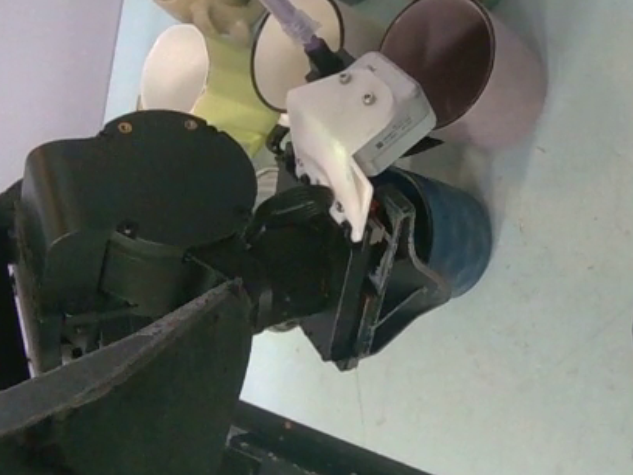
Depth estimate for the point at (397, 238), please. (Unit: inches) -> 12.8in
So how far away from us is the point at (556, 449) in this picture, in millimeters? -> 419mm
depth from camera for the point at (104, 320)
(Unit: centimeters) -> 26.6cm
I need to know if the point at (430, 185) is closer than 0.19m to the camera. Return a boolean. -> false
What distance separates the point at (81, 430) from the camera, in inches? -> 3.4in
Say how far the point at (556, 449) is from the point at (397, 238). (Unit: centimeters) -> 20.5cm
